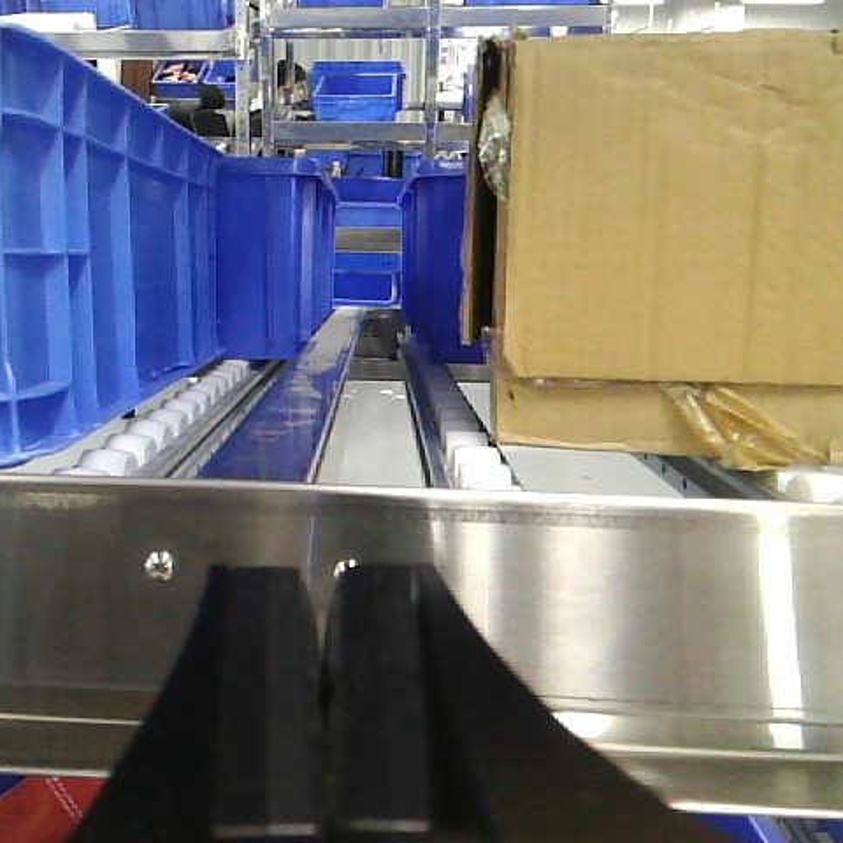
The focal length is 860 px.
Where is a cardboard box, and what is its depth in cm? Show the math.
Pixel: (678, 236)
Opposite edges: (673, 36), (673, 452)
Size in the image = 452 - 36 = 416 px
Real size: about 18.6 cm
Distance from the camera = focal length * real size / size in the image = 860 * 18.6 / 416 = 38.5 cm
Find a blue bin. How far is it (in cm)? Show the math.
Pixel: (276, 201)
Opposite edges: (274, 357), (277, 159)
Size in the image = sqrt((277 - 274)^2 + (357 - 159)^2) = 198 px
Real size: about 16.7 cm
Distance from the camera = focal length * real size / size in the image = 860 * 16.7 / 198 = 72.5 cm
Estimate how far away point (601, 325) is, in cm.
40.0
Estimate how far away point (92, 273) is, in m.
0.394
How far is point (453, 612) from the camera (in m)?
0.102
